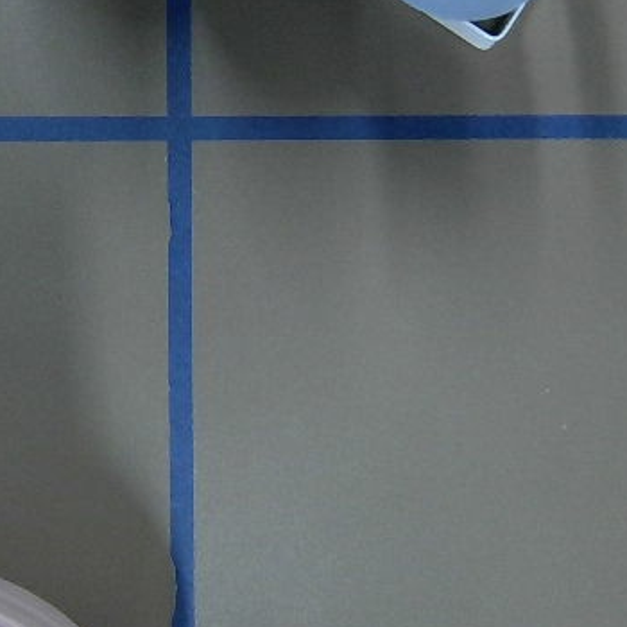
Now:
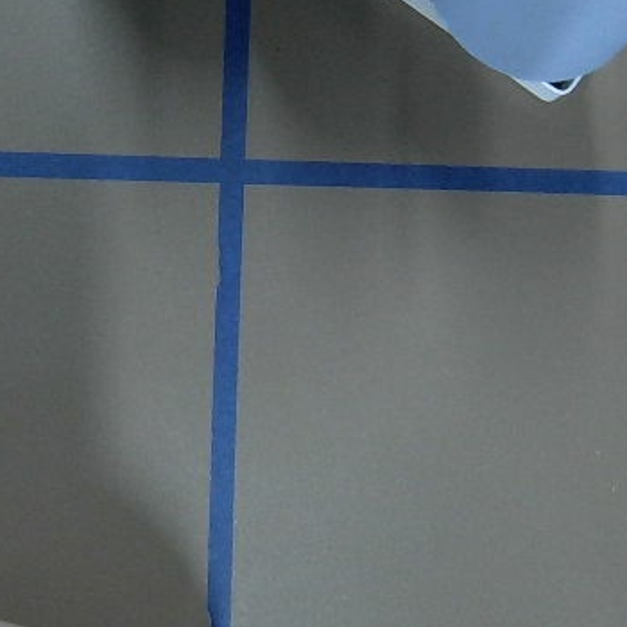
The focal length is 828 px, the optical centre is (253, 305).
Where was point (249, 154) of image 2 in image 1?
[195, 111]
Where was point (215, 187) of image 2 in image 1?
[164, 144]
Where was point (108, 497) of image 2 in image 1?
[70, 450]
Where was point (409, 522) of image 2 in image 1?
[365, 465]
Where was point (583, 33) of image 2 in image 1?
out of view
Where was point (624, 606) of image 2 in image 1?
[580, 541]
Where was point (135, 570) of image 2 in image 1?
[99, 521]
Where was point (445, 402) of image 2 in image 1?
[396, 346]
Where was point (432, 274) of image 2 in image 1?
[378, 222]
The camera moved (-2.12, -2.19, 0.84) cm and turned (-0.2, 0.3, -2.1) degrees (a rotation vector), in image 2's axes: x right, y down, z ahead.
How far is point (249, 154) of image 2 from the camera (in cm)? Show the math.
In image 1: (195, 111)
Lens distortion: small
Without the rotation = (195, 111) rotated by (0.2, -0.3, 2.1) degrees = (198, 106)
Parallax in x = 198 − 249 = -51 px
Pixels from centre = 198 − 253 = -55 px
Depth = (focal length × move right − pixels from centre × move ahead) ÷ parallax = (828 × (-2.12) − (-55) × 0.84) ÷ (-51) = (-1755.36 − (-46.2)) ÷ (-51) = -1709.16 ÷ (-51) = 33.5 cm
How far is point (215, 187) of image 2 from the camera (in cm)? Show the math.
In image 1: (164, 144)
Lens distortion: small
Without the rotation = (164, 144) rotated by (0.2, -0.3, 2.1) degrees = (166, 138)
Parallax in x = 166 − 215 = -49 px
Pixels from centre = 166 − 253 = -87 px
Depth = (focal length × move right − pixels from centre × move ahead) ÷ parallax = (828 × (-2.12) − (-87) × 0.84) ÷ (-49) = (-1755.36 − (-73.08)) ÷ (-49) = -1682.28 ÷ (-49) = 34.3 cm
